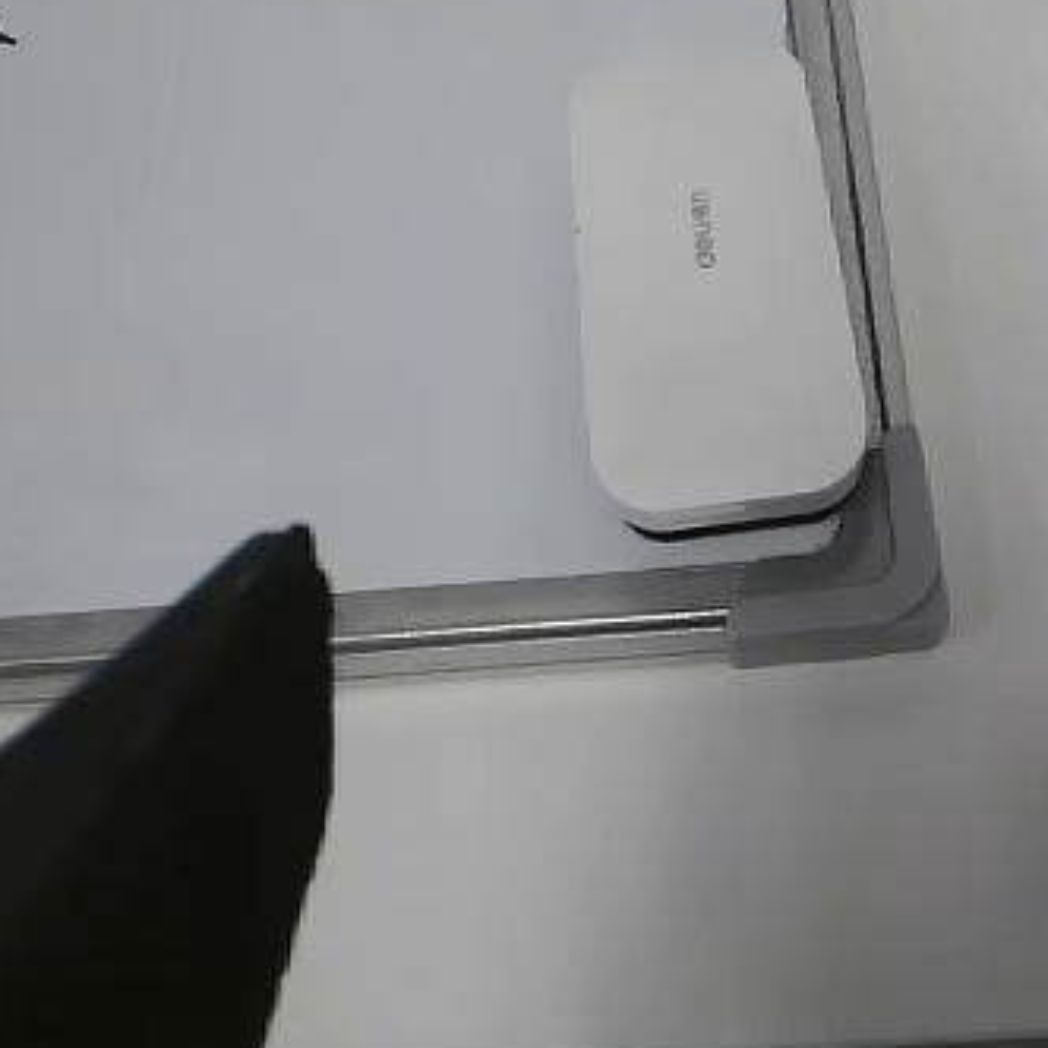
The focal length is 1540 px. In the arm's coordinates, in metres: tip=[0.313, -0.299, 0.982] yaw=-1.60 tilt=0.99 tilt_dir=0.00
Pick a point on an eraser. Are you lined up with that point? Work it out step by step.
Eraser: at (702, 285)
Where the gripper would land, going straight down: (734, 1013)
Gap right in the picture ≈ -0.001 m
Gap up in the picture ≈ 0.146 m
Picture right, in the arm's axes = (cos(yaw), sin(yaw)) = (cos(-1.60), sin(-1.60)) = (-0.029, -1.000)
Picture up, in the arm's axes = (-sin(yaw), cos(yaw)) = (1.000, -0.029)
Move = gap right · picture right + gap up · picture up = -0.001 · (-0.029, -1.000) + 0.146 · (1.000, -0.029) = (0.146, -0.003) m
Goal = tip + move = (0.313, -0.299) + (0.146, -0.003) = (0.459, -0.302) m
Distance to move = √(0.146² + (-0.003)²) = 0.146 m
Lined up (within 0.02 m)? 0.146 ≥ 0.02, so no
